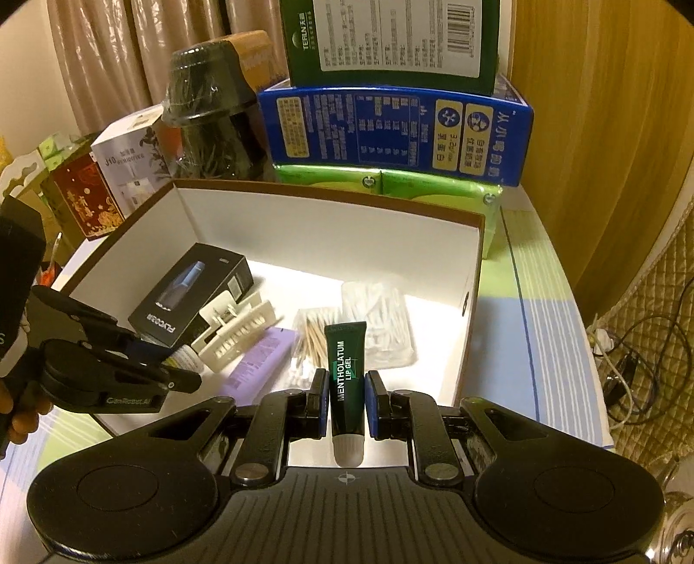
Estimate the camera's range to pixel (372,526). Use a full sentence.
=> Pixel (372,526) is at a depth of 0.044 m.
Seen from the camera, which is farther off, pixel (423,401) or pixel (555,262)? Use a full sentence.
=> Given pixel (423,401) and pixel (555,262), the farther one from the lens is pixel (555,262).
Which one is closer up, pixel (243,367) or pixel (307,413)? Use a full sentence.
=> Comparing pixel (243,367) with pixel (307,413), the nearer to the camera is pixel (307,413).
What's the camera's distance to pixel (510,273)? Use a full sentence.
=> Judging by eye, pixel (510,273) is 0.349 m from the camera.
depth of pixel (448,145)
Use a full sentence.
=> Seen from the camera, pixel (448,145) lies at a depth of 0.284 m.
